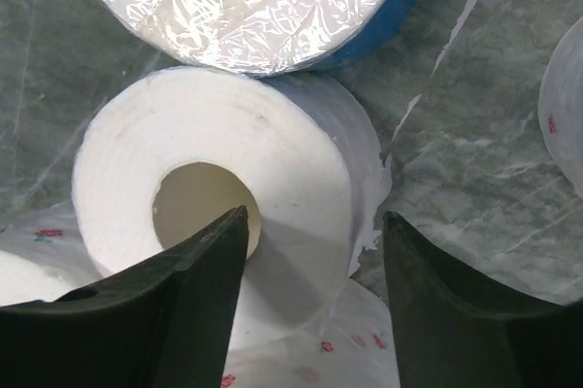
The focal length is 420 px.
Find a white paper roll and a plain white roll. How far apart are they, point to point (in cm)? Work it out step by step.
White paper roll: pixel (209, 142), depth: about 13.7 cm
Plain white roll: pixel (251, 2), depth: about 12.3 cm
Offset across the image: about 4.3 cm
Depth offset = 13.7 - 12.3 = 1.4 cm
Distance = sqrt(offset across the image^2 + depth offset^2) = sqrt(4.3^2 + 1.4^2) = 4.5 cm
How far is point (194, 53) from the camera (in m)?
0.131
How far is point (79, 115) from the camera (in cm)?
26.1
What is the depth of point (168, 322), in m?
0.077
